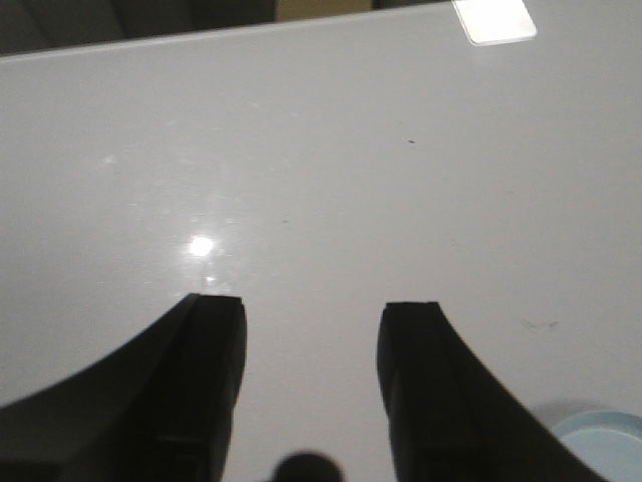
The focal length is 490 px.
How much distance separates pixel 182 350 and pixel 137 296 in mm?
366

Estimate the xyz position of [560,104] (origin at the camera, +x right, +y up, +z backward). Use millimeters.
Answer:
(269, 128, -559)

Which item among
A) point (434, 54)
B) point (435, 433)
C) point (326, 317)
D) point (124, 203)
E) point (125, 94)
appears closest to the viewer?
point (435, 433)

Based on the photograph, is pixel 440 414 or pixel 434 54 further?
pixel 434 54

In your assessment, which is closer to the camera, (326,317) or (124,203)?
(326,317)

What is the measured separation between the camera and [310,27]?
0.59m

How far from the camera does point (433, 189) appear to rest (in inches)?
19.68

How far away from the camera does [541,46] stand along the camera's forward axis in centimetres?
59.6

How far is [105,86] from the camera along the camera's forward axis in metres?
0.53

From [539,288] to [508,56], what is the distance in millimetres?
286

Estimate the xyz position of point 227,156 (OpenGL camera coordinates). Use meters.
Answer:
(-0.097, 0.064, -0.502)

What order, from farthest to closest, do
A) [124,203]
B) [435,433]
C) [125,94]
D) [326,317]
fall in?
1. [125,94]
2. [124,203]
3. [326,317]
4. [435,433]

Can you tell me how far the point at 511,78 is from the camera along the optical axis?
22.47 inches

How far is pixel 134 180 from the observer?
483 mm

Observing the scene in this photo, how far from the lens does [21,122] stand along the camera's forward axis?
1.654 ft

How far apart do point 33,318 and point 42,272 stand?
41 millimetres

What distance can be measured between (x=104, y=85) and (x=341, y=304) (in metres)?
0.34

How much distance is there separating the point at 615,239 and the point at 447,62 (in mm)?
262

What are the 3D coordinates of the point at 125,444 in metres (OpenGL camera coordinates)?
(-0.028, -0.032, -0.071)

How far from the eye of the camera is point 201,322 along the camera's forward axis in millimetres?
104

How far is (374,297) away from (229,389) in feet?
1.18

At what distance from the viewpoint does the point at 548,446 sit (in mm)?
71
